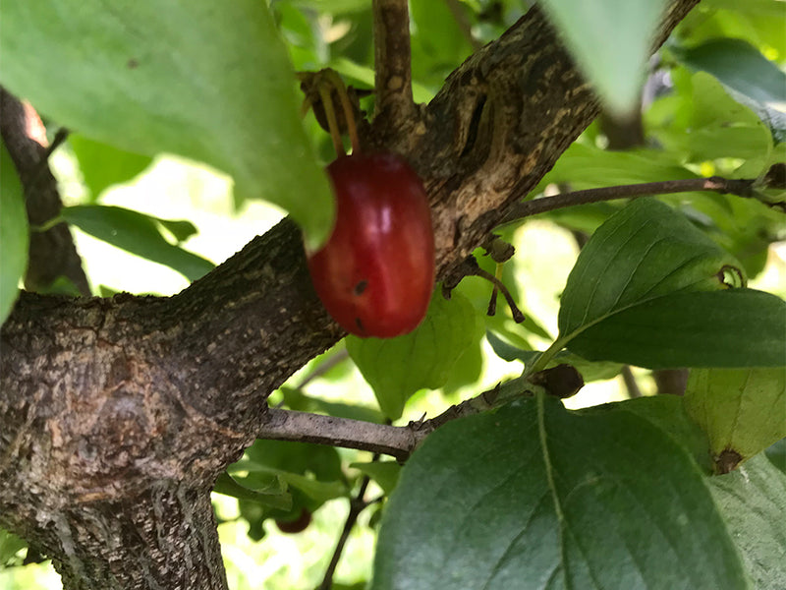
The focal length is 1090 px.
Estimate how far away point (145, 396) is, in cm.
11.7
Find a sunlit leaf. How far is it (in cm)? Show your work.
Pixel: (138, 236)
Edges: (67, 206), (212, 267)
Size in pixels = √((212 − 67)² + (267 − 206)²) = 157 px
True size ≈ 2.3 cm
Depth = focal length × true size / size in pixels = 1090 × 2.3 / 157 = 16.0 cm
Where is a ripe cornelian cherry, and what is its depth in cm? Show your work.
Pixel: (375, 248)
Edges: (375, 334), (377, 153)
Size in pixels = √((377 − 375)² + (334 − 153)²) = 181 px
True size ≈ 1.7 cm
Depth = focal length × true size / size in pixels = 1090 × 1.7 / 181 = 10.2 cm
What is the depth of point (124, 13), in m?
0.092
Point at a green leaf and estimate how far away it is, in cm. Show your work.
Pixel: (639, 264)
Edges: (562, 299), (703, 234)
Size in pixels = √((703 − 562)² + (299 − 234)²) = 155 px
True size ≈ 1.9 cm
Depth = focal length × true size / size in pixels = 1090 × 1.9 / 155 = 13.4 cm
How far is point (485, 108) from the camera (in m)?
0.112
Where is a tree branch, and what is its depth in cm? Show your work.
Pixel: (630, 194)
Edges: (510, 209), (754, 180)
Size in pixels = √((754 − 510)² + (209 − 180)²) = 246 px
True size ≈ 3.1 cm
Depth = focal length × true size / size in pixels = 1090 × 3.1 / 246 = 13.7 cm
